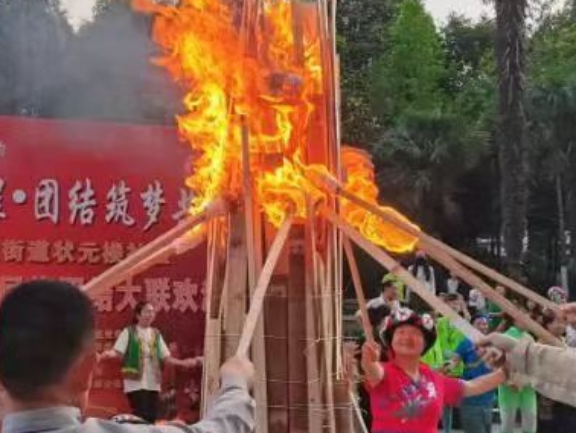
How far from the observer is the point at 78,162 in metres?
8.63

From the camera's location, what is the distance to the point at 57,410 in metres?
1.50

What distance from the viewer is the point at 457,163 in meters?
23.0

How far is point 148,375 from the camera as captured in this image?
835cm

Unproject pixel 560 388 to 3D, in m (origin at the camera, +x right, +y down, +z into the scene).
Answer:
(0.70, 0.45, 2.46)

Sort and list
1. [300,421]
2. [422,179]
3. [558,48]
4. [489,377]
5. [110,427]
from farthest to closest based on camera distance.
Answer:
[558,48] → [422,179] → [489,377] → [300,421] → [110,427]

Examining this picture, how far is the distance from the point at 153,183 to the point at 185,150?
1.57 ft

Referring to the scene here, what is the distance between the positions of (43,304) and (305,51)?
1.53 m

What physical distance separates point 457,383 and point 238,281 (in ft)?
7.32

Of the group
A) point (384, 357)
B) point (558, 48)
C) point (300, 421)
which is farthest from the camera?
point (558, 48)

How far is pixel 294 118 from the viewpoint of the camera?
2.82m

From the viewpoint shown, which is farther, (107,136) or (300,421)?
(107,136)

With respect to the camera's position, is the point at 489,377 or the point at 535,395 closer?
the point at 489,377

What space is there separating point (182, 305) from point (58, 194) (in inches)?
65.5

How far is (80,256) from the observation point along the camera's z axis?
8.58 metres

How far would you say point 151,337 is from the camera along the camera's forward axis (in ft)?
27.8

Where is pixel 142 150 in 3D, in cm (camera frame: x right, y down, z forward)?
(-144, -65, 891)

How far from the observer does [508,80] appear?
725 inches

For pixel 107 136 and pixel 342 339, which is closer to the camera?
pixel 342 339

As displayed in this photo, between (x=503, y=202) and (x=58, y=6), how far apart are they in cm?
1144

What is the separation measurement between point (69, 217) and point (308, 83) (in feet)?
20.1

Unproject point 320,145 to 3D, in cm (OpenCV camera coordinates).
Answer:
(10, -22, 283)

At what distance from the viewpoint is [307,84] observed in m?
2.80
